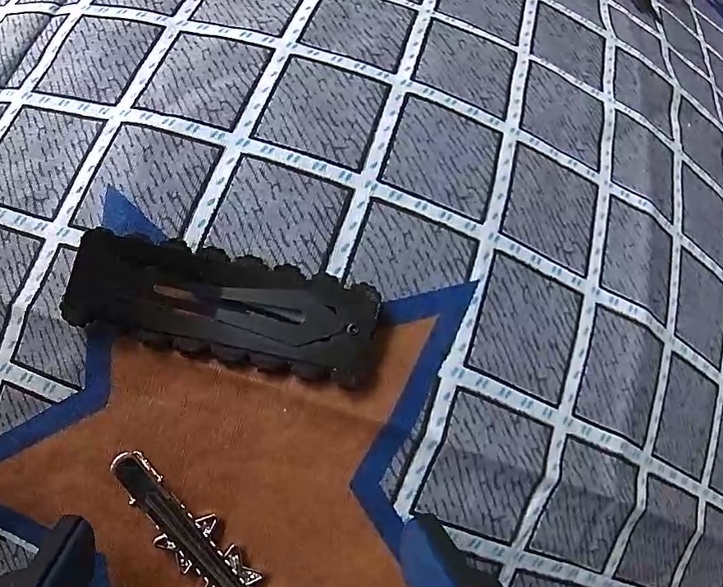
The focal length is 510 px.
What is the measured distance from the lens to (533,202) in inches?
6.18

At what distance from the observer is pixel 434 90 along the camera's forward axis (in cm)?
16.1

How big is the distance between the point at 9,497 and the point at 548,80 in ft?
0.752

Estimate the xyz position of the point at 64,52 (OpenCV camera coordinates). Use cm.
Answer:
(-9.6, -9.2, 14.2)

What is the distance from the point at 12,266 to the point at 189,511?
3.46 inches

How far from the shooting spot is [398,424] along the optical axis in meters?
0.130

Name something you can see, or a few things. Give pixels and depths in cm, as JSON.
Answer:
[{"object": "silver studded hair clip", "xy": [201, 556], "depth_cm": 10.8}, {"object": "black scalloped clip", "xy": [219, 318], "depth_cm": 12.4}]

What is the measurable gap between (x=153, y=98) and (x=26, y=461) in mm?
116

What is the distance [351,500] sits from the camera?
0.403 ft

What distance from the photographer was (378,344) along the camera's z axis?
135 mm

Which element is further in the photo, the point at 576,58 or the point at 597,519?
the point at 576,58

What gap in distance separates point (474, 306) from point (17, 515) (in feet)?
0.465

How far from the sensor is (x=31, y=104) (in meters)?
0.135

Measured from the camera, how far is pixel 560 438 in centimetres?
13.9

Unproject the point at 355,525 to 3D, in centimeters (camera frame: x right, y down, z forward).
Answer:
(0.0, 5.9, 12.1)

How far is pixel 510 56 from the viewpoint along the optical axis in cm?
17.4

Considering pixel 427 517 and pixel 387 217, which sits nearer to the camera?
pixel 427 517

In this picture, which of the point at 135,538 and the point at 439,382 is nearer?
the point at 135,538
